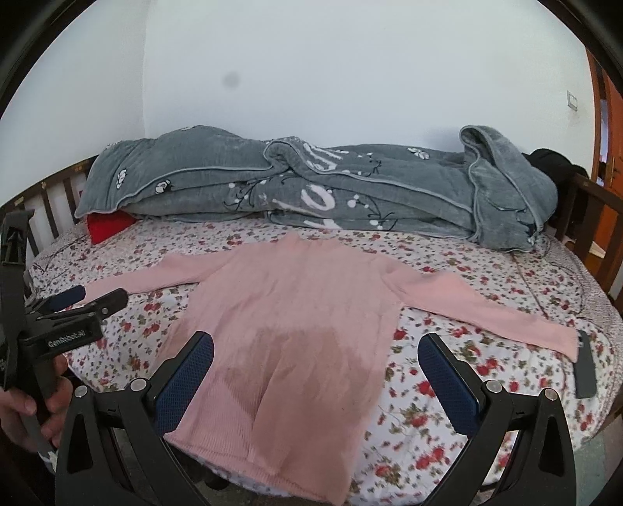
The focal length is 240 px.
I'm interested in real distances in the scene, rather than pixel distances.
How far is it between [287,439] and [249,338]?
153mm

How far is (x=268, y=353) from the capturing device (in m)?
0.302

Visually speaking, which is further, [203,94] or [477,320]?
[203,94]

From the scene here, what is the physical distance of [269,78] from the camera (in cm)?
75.2

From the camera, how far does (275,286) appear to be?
433mm

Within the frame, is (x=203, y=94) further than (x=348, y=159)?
Yes

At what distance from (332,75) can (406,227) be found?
2.193 feet

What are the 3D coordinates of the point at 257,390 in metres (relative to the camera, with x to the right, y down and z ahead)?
(-0.071, 0.154, 0.260)

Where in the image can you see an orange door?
(611, 116)

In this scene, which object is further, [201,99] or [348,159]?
[201,99]

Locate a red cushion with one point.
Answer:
(108, 225)

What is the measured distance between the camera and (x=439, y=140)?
77.4 centimetres

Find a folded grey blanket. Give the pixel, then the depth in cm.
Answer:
[311,187], 64.0 cm

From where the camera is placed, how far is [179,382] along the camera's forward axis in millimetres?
73

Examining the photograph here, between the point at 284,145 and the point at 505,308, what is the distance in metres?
0.699

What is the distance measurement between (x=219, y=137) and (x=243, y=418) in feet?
2.729

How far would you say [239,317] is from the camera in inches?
13.99

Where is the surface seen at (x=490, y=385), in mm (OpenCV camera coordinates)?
(62, 43, 61)

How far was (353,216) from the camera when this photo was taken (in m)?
0.642

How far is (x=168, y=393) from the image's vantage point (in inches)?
2.52

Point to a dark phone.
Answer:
(583, 362)
